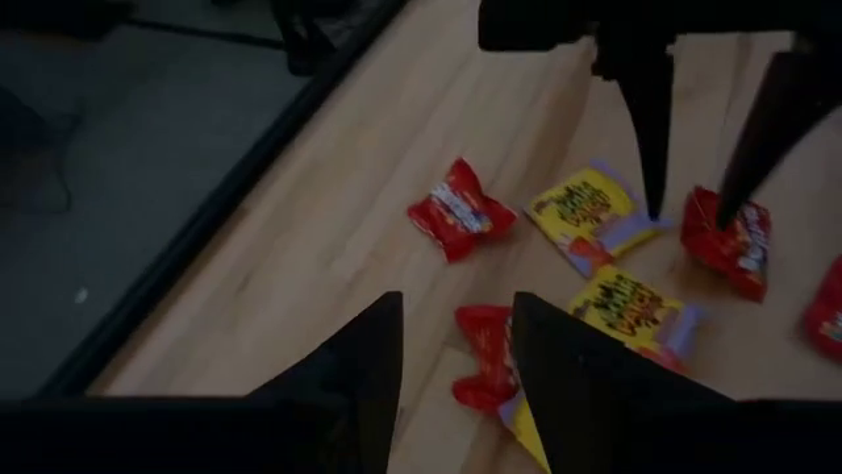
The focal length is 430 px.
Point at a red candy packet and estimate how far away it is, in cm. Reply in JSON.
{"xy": [457, 215], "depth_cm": 34.5}
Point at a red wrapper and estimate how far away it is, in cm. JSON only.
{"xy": [732, 250], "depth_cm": 27.6}
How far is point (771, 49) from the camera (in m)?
0.395
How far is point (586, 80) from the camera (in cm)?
42.0
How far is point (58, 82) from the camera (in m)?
2.484
